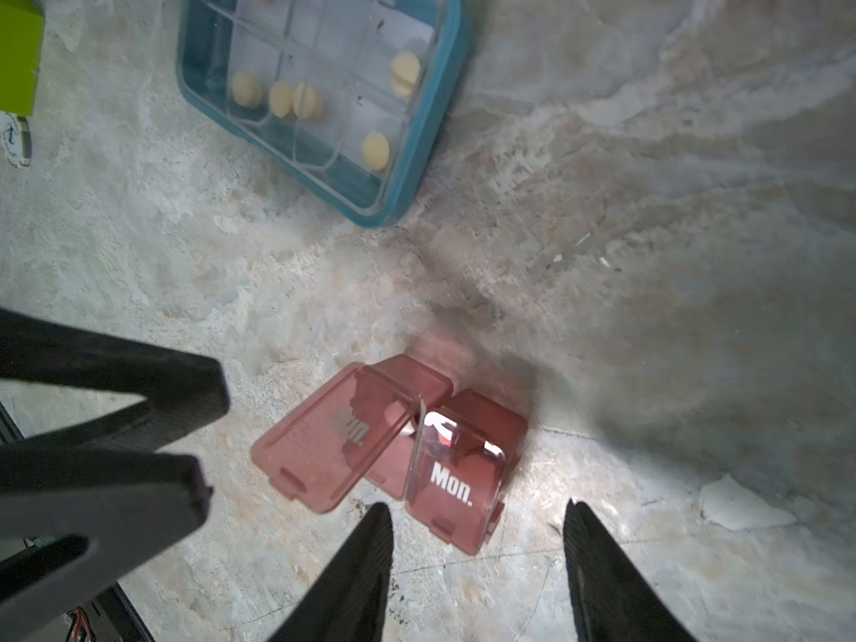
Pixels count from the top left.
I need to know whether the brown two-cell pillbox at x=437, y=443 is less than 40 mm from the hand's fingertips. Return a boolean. True
